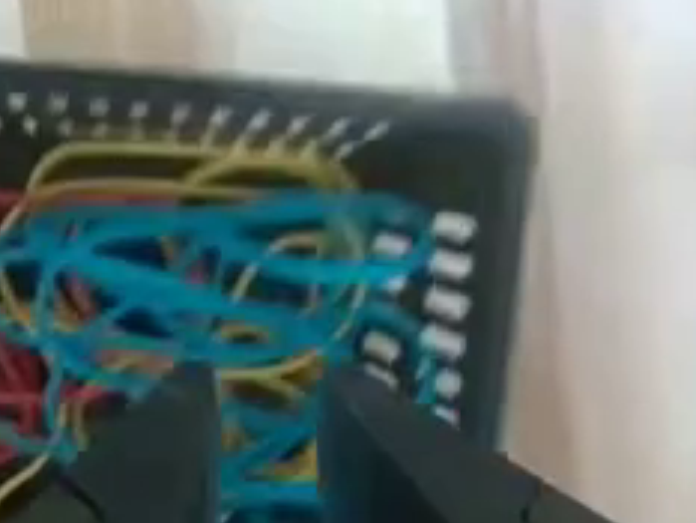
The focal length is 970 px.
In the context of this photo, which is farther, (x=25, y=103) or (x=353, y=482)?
(x=25, y=103)

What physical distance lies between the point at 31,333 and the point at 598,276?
4.95 inches

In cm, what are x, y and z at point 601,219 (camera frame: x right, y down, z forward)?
(5.5, -1.0, 22.8)

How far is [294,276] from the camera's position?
19.6 cm

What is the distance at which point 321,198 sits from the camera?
19.5 cm

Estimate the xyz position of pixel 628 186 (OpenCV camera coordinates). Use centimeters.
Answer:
(6.1, -1.7, 22.9)

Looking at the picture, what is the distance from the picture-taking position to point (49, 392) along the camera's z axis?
0.190m

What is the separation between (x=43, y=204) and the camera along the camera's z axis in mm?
188

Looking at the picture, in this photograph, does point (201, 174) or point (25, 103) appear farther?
point (201, 174)

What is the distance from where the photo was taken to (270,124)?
17.1 cm

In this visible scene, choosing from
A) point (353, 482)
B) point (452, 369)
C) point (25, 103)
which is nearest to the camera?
point (353, 482)

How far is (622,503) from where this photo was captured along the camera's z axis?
0.785ft

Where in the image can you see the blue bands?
(150,297)

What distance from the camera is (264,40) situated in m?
0.206

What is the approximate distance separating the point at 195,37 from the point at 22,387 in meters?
0.081

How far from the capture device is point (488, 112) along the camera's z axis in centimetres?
16.3

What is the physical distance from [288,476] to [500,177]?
79 mm

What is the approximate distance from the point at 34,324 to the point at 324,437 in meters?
0.101
